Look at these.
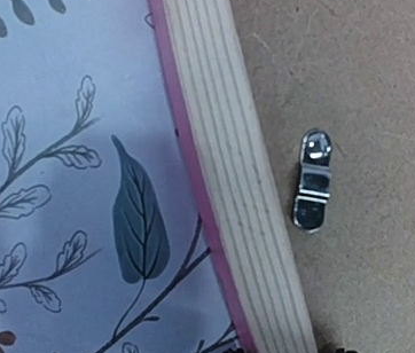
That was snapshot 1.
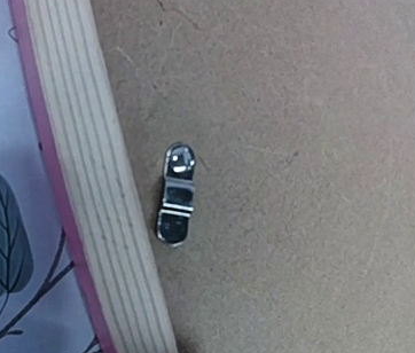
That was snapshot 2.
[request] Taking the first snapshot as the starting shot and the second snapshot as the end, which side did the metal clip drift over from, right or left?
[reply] right
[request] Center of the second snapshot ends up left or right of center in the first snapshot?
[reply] right
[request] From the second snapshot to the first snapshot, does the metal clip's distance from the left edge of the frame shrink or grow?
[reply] grow
